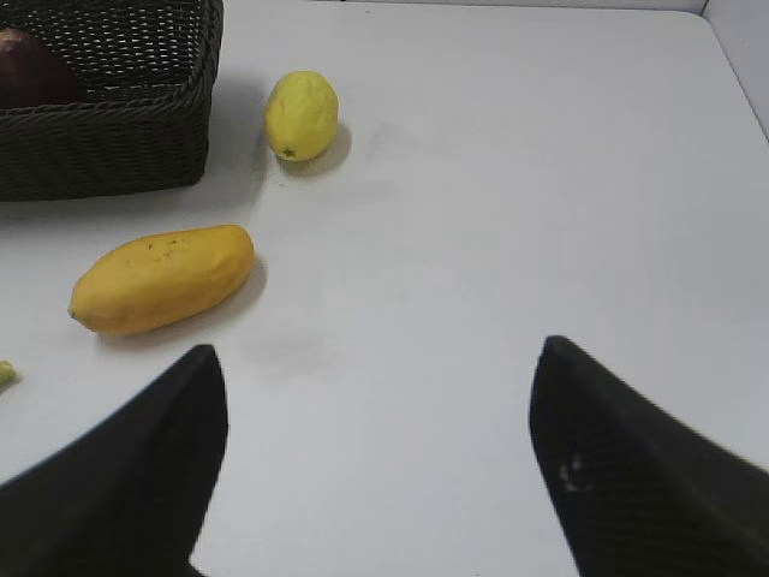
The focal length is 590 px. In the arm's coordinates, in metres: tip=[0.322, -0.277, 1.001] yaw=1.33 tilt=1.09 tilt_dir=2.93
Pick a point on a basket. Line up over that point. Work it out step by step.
Basket: at (120, 132)
Going straight down, the gripper lands: below the picture
Gap right in the picture: about -0.186 m
Gap up in the picture: about 0.280 m
Picture right, in the arm's axes = (cos(yaw), sin(yaw)) = (cos(1.33), sin(1.33)) = (0.238, 0.971)
Picture up, in the arm's axes = (-sin(yaw), cos(yaw)) = (-0.971, 0.238)
Move = gap right * picture right + gap up * picture up = -0.186 * (0.238, 0.971) + 0.280 * (-0.971, 0.238) = (-0.316, -0.114) m
Target = tip + move = (0.322, -0.277) + (-0.316, -0.114) = (0.006, -0.391) m
Length of the move = sqrt((-0.316)^2 + (-0.114)^2) = 0.336 m
Already lined up (within 0.02 m)? 0.336 >= 0.02, so no
